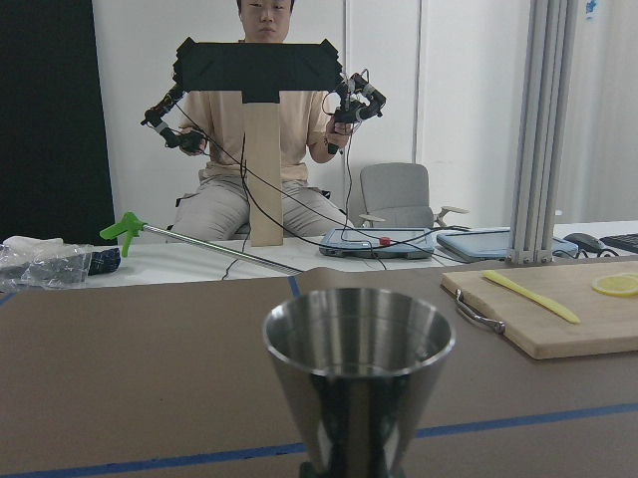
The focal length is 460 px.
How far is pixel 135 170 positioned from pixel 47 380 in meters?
2.154

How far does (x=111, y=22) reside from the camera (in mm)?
2236

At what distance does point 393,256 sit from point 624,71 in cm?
201.4

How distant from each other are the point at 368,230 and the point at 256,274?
413 millimetres

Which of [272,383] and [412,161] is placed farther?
[412,161]

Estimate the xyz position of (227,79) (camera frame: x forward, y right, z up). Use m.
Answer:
(1.209, -0.239, 0.424)

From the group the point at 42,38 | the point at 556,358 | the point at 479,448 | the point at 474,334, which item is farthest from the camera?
the point at 42,38

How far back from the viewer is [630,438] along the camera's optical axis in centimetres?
34.2

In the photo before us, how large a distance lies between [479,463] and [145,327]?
395 millimetres

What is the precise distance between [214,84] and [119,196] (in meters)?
1.449

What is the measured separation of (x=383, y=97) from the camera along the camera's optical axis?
4.356 ft

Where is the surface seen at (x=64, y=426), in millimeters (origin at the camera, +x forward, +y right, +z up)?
(367, -203, -147)

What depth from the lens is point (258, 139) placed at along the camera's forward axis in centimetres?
126.0

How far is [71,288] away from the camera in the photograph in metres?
0.935

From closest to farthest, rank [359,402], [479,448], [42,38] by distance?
[359,402]
[479,448]
[42,38]

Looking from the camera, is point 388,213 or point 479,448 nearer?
point 479,448

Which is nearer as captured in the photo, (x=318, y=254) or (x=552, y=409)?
(x=552, y=409)

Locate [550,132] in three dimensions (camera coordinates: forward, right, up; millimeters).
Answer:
(711, 355, 167)

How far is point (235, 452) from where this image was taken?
0.335 metres

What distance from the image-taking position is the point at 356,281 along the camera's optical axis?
69.6cm

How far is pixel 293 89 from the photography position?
124.1 centimetres

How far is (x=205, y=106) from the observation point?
1.694 m

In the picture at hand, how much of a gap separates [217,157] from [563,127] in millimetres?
1281
